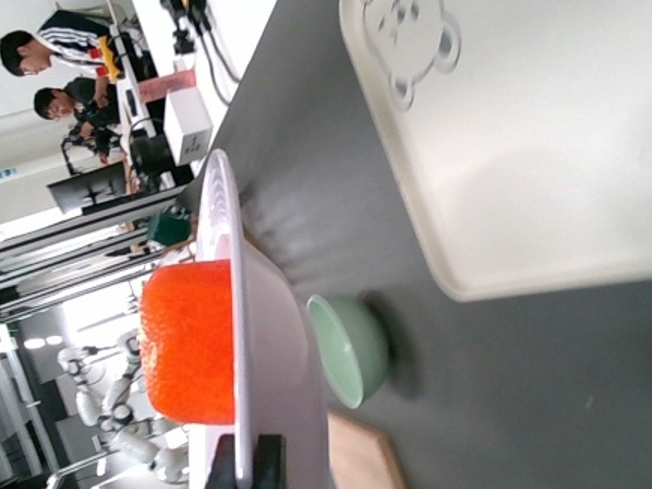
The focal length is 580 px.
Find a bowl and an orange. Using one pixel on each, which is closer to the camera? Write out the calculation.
Bowl: at (352, 338), depth: about 61.1 cm
Orange: at (186, 336), depth: about 19.5 cm
Comparison: 19.5 < 61.1
Closer: orange
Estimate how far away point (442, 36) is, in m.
0.379
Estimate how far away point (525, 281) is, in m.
0.380
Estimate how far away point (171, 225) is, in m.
1.154
